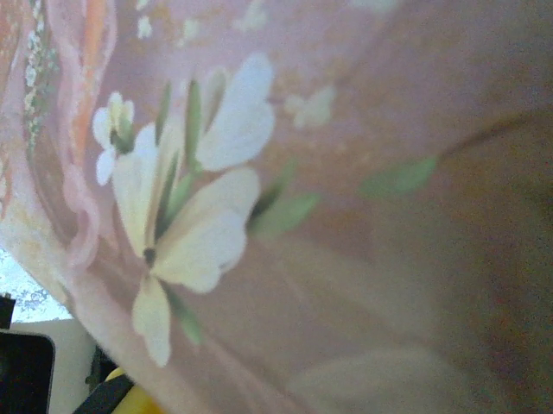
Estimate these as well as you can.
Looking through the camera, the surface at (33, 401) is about 0.12 m away.
